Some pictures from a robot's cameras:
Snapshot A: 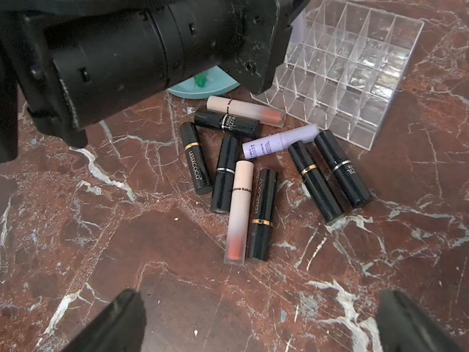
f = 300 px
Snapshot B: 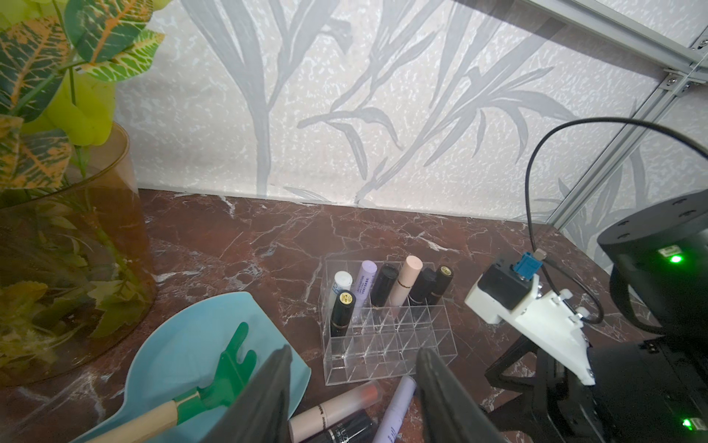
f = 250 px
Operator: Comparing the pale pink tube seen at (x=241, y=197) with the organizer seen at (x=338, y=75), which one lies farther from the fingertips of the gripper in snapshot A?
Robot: The organizer.
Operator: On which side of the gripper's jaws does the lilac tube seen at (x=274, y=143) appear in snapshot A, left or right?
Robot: Right.
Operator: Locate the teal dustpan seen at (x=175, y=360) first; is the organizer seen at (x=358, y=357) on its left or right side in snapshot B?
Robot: Right.
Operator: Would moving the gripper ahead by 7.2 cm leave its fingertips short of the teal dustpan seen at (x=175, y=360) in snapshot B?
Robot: Yes.
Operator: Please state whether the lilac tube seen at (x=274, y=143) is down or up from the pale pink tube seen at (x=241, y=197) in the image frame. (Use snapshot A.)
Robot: Up.
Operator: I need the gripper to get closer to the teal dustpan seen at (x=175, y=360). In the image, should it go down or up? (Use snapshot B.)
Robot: Down.
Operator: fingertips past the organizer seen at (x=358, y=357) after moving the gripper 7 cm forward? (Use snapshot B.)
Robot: No.
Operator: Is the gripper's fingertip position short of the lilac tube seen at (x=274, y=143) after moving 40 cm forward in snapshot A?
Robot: No.
